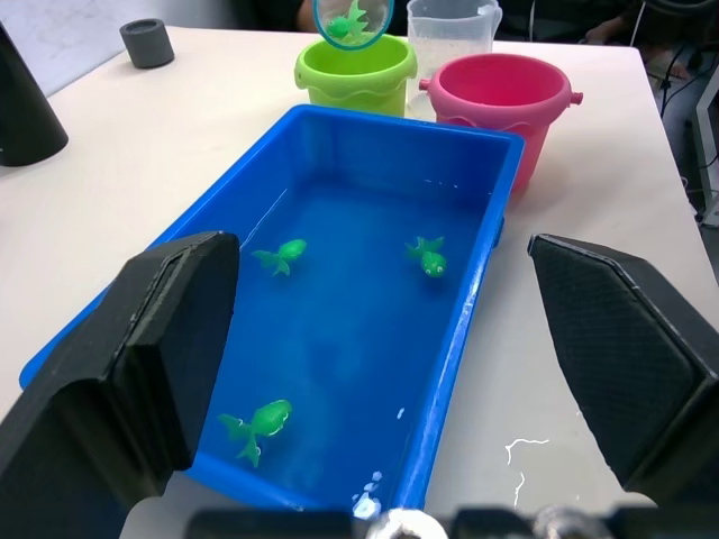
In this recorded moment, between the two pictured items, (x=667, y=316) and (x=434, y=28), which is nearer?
(x=667, y=316)

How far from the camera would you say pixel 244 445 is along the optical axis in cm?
22.3

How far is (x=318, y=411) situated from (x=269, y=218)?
17.8cm

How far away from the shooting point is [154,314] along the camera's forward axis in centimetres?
6.0

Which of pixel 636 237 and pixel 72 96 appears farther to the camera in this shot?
pixel 72 96

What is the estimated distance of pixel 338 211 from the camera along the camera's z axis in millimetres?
366

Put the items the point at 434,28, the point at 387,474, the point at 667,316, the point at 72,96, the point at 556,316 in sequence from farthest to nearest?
the point at 72,96 → the point at 434,28 → the point at 387,474 → the point at 556,316 → the point at 667,316

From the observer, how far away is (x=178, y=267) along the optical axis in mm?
69

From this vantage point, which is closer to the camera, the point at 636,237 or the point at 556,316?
the point at 556,316

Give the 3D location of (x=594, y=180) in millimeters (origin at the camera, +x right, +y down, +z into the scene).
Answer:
(212, -80, 388)

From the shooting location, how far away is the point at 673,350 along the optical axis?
5.9 centimetres

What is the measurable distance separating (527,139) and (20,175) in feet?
1.743

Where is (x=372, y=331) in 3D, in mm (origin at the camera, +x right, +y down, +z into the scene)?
(10, 38, 274)

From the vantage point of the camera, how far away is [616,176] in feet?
1.280

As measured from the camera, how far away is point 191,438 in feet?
0.229

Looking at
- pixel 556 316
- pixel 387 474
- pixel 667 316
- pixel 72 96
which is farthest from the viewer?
pixel 72 96

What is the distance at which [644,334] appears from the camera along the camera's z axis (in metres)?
0.064

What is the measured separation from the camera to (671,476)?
6.2cm

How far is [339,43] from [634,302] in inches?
15.62

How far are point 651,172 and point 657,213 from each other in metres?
0.060

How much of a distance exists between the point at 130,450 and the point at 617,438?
7.4 cm

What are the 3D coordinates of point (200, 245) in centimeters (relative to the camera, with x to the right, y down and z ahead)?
(-2.8, -0.4, 7.9)

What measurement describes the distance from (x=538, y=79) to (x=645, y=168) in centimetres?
14.0
